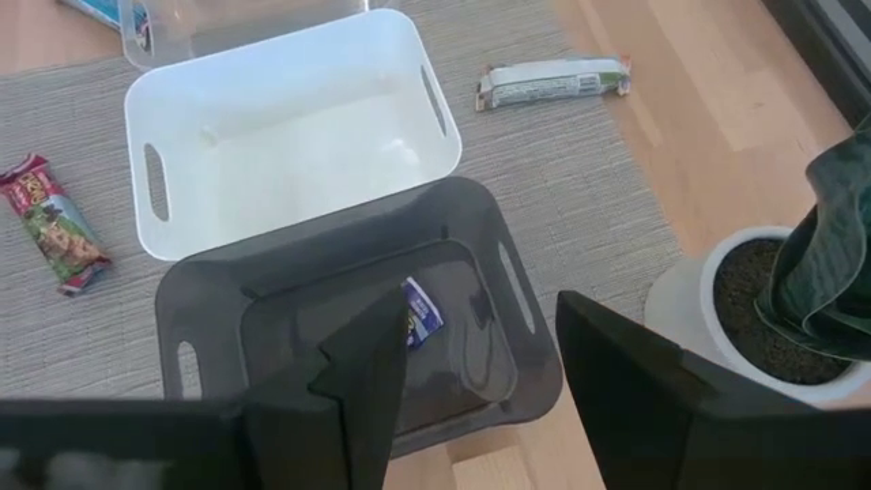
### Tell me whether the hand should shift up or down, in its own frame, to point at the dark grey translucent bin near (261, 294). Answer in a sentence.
Shift down.

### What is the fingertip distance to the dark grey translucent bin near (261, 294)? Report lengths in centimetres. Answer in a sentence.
It measures 23.2 cm.

